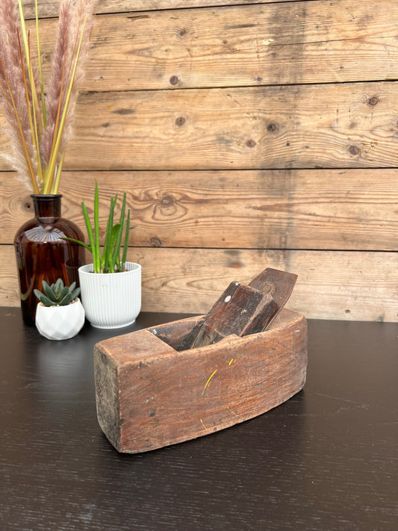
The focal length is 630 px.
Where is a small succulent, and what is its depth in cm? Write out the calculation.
Position in the image: (57, 293)
Edges: (36, 296), (79, 291)
Size in pixels = sqrt((79 - 36)**2 + (296 - 291)**2) = 43 px
Physical size ~ 5.1 cm
Distance from the camera = focal length * physical size / size in pixels = 630 * 5.1 / 43 = 74.7 cm
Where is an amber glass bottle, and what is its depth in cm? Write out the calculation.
Position in the image: (45, 251)
Edges: (30, 324), (57, 194)
Size in pixels = sqrt((57 - 30)**2 + (324 - 194)**2) = 133 px
Physical size ~ 16.6 cm
Distance from the camera = focal length * physical size / size in pixels = 630 * 16.6 / 133 = 78.6 cm
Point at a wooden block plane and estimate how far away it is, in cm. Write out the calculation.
Position in the image: (196, 378)
Edges: (97, 406), (306, 346)
Size in pixels = sqrt((306 - 97)**2 + (406 - 346)**2) = 217 px
Physical size ~ 19.2 cm
Distance from the camera = focal length * physical size / size in pixels = 630 * 19.2 / 217 = 55.7 cm
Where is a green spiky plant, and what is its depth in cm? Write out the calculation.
Position in the image: (111, 237)
Edges: (95, 181), (109, 272)
Size in pixels = sqrt((109 - 95)**2 + (272 - 181)**2) = 92 px
Physical size ~ 11.3 cm
Distance from the camera = focal length * physical size / size in pixels = 630 * 11.3 / 92 = 77.4 cm
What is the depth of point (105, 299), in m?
0.771
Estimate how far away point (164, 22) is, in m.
0.806
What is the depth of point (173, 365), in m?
0.546
